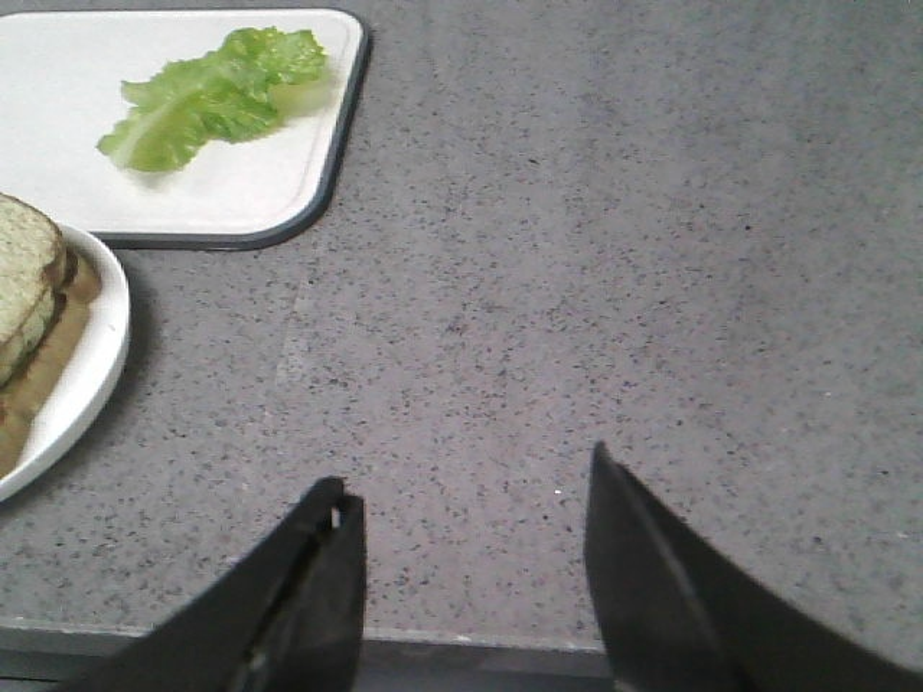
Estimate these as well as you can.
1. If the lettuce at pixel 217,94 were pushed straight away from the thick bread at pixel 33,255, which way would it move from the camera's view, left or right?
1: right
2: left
1
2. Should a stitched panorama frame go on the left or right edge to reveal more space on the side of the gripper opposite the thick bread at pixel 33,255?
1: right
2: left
1
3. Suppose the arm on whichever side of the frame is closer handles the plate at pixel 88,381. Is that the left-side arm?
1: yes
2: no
1
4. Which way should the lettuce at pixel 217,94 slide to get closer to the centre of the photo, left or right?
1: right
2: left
1
